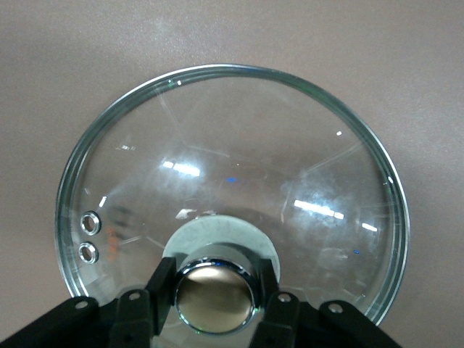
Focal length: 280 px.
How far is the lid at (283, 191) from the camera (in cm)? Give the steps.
True span ≈ 23.4 cm
Opposite edges: (62, 177), (405, 200)
Span in the image = √((405 - 62)² + (200 - 177)²) = 344 px
Depth = focal length · true span / span in the image = 280 · 23.4 / 344 = 19.0 cm
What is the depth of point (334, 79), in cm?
17.5
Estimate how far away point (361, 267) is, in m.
0.198
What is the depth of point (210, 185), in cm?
19.1
